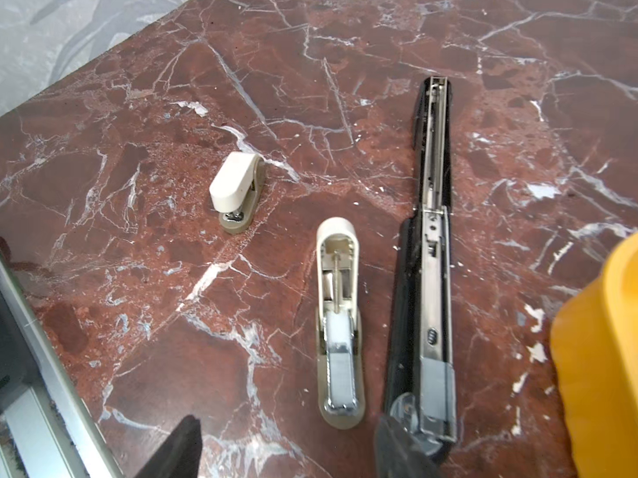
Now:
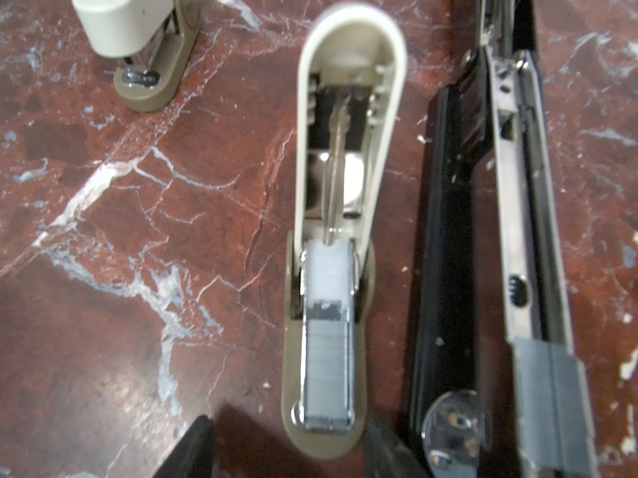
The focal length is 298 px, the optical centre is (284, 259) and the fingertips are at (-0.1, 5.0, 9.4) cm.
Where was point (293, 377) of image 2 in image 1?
[323, 386]
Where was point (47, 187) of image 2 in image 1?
[182, 278]
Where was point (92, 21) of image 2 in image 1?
[220, 200]
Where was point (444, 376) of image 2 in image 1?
[403, 384]
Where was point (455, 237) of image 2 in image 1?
[409, 307]
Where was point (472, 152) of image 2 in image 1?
[415, 262]
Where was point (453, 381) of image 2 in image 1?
[407, 387]
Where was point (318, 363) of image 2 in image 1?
[336, 377]
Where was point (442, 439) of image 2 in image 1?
[402, 416]
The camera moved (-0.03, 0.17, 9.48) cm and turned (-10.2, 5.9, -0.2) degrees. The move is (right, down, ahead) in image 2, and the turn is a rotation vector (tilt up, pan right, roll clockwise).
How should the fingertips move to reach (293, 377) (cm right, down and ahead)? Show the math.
Same point in image 1: (323, 386)
Lens distortion: small, but non-square pixels can throw off triangulation
Estimated depth ≈ 10.2 cm
Right of the camera ≈ 0.3 cm
Down from the camera ≈ 3.8 cm
From the fingertips = (right, down, depth) − fingertips = (0.3, 3.8, 10.2) − (-0.1, 5.0, 9.4) = (0.4, -1.2, 0.8) cm
Between the fingers? maybe
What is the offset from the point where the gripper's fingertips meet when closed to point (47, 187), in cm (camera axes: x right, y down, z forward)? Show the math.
Same point in image 1: (182, 278)
Lens distortion: small
Without the rotation = (182, 278) rotated by (10.2, -5.9, 0.2) degrees = (146, 224)
Shift in x = 146 − 47 = 99 px
Pixels from centre = 146 − 284 = -138 px
Depth = (focal length × move right − pixels from centre × move ahead) ÷ shift = (298 × (-0.03) − (-138) × 9.48) ÷ 99 = (-8.94 − (-1308.24)) ÷ 99 = 1299.3 ÷ 99 = 13.1 cm
Right of the camera ≈ -10.4 cm
Down from the camera ≈ -3.0 cm
From the fingertips = (right, down, depth) − fingertips = (-10.4, -3.0, 13.1) − (-0.1, 5.0, 9.4) = (-10.3, -8.0, 3.7) cm
Between the fingers? no
